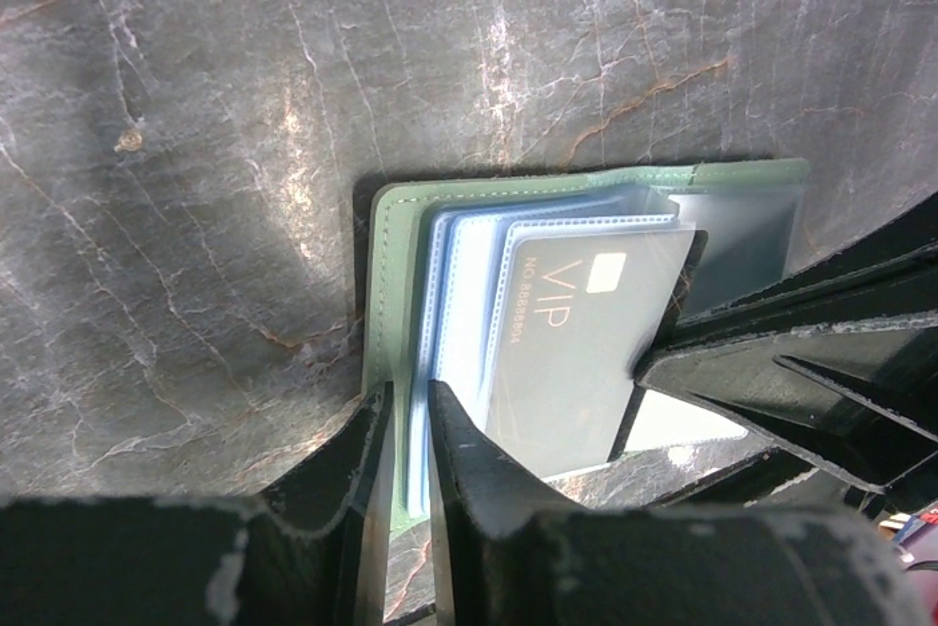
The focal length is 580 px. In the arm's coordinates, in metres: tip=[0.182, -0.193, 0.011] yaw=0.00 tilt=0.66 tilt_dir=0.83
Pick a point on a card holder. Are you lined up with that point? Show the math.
Card holder: at (390, 254)
Where the gripper would land if lowered vertically: (409, 394)
Offset right in the image ≈ -0.005 m
Offset up in the image ≈ 0.038 m
Image right, in the arm's axes = (cos(yaw), sin(yaw)) = (cos(0.00), sin(0.00)) = (1.000, 0.000)
Image up, in the arm's axes = (-sin(yaw), cos(yaw)) = (0.000, 1.000)
Move = offset right · image right + offset up · image up = -0.005 · (1.000, 0.000) + 0.038 · (0.000, 1.000) = (-0.005, 0.038) m
New position = tip + move = (0.182, -0.193) + (-0.005, 0.038) = (0.177, -0.155) m
Distance to move = √((-0.005)² + 0.038²) = 0.038 m
Lined up (within 0.02 m)? 0.038 ≥ 0.02, so no
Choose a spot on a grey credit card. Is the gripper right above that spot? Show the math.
Grey credit card: at (573, 341)
Where the gripper would land if lowered vertically: (409, 394)
Offset right in the image ≈ 0.045 m
Offset up in the image ≈ 0.010 m
Image right, in the arm's axes = (cos(yaw), sin(yaw)) = (cos(0.00), sin(0.00)) = (1.000, 0.000)
Image up, in the arm's axes = (-sin(yaw), cos(yaw)) = (0.000, 1.000)
Move = offset right · image right + offset up · image up = 0.045 · (1.000, 0.000) + 0.010 · (0.000, 1.000) = (0.045, 0.010) m
New position = tip + move = (0.182, -0.193) + (0.045, 0.010) = (0.227, -0.183) m
Distance to move = √(0.045² + 0.010²) = 0.046 m
Lined up (within 0.02 m)? 0.046 ≥ 0.02, so no
